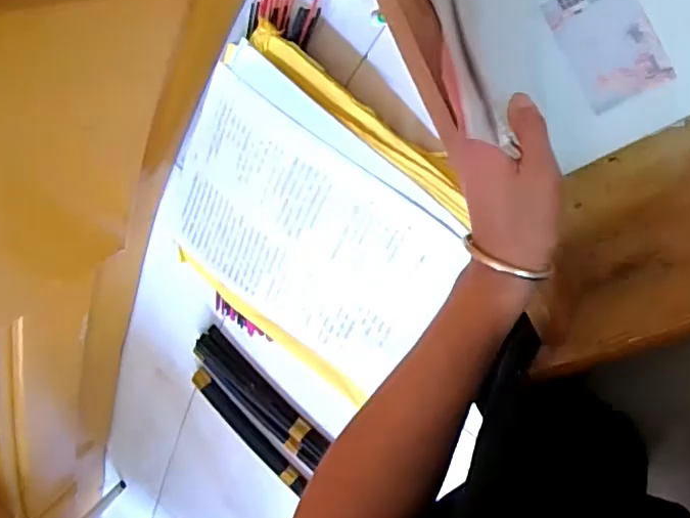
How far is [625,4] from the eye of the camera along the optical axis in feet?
1.176

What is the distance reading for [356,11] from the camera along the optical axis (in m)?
0.520

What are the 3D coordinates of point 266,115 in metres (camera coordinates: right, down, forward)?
(-0.076, -0.123, 0.551)

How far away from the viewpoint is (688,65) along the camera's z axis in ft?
1.145

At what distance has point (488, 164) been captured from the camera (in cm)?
32.8

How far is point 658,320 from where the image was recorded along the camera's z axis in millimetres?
366

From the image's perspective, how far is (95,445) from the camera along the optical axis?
3.213 ft

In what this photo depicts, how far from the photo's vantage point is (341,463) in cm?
34.8

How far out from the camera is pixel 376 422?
0.347 metres

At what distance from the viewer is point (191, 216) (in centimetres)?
65.1
